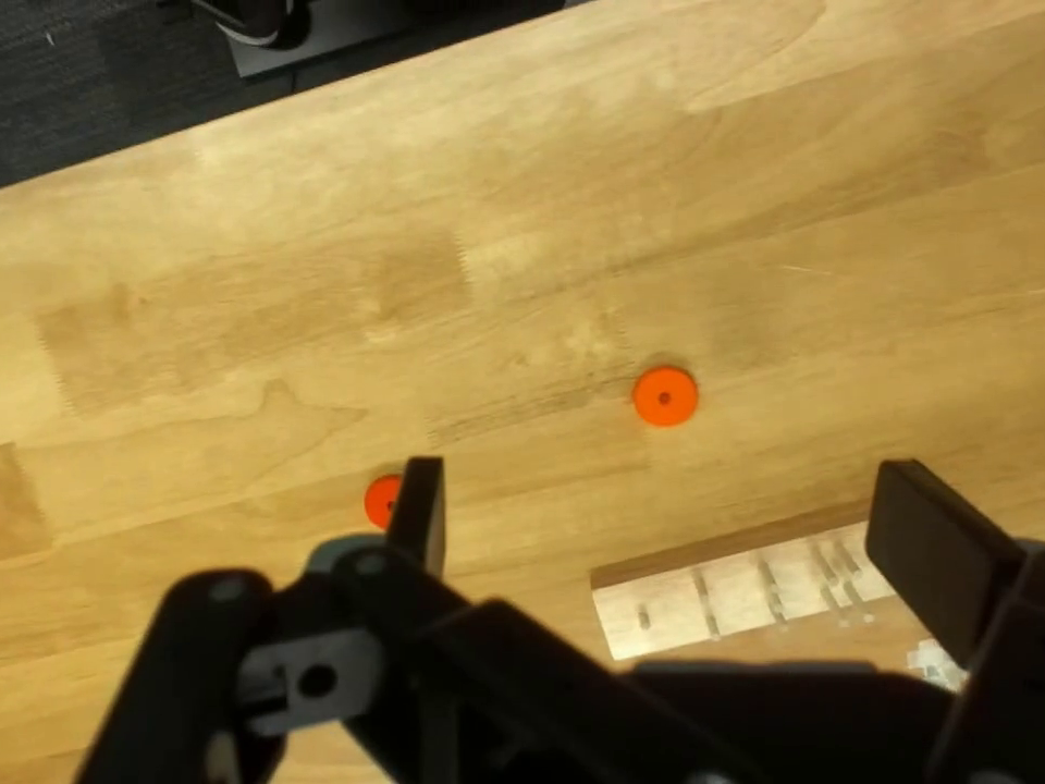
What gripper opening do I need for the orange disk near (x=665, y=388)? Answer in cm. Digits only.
3.9

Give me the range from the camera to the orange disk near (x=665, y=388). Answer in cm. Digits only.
48.0

